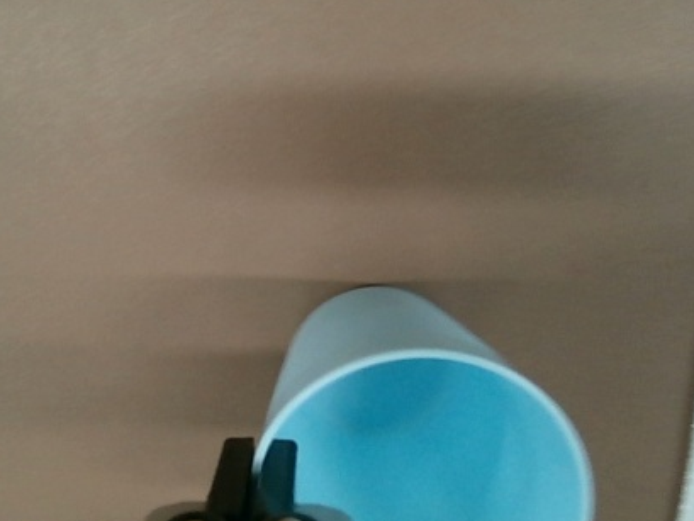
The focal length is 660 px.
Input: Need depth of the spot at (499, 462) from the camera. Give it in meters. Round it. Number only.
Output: 0.18
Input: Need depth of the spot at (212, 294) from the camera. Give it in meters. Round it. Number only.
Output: 0.21
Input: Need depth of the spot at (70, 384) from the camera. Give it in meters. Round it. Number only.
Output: 0.21
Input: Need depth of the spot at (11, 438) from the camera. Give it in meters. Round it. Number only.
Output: 0.21
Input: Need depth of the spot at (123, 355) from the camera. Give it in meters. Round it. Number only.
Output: 0.21
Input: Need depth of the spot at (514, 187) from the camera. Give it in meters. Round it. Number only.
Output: 0.21
